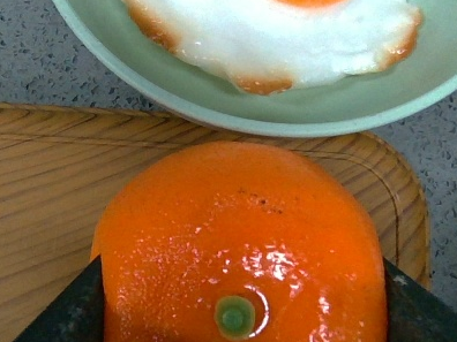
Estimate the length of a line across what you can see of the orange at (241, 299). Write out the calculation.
Actual size ≈ 5.2 cm
Opposite edges: (106, 299), (384, 299)
Size in the image = 384 − 106 = 278 px
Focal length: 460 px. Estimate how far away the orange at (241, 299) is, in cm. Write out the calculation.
Depth = focal length × actual size / size in the image = 460 × 5.2 / 278 = 8.6 cm
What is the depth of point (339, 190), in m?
0.094
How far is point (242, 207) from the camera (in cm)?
8.5
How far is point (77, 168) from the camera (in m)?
0.147
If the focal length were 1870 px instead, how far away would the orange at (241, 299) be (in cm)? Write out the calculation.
Depth = focal length × actual size / size in the image = 1870 × 5.2 / 278 = 35.0 cm
